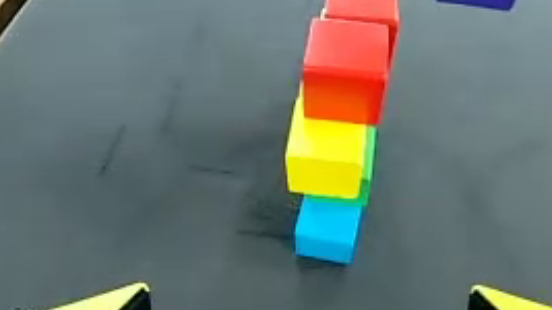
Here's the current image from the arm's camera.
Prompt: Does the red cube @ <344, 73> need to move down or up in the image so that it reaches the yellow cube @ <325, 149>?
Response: Down.

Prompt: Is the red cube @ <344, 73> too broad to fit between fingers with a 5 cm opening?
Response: No.

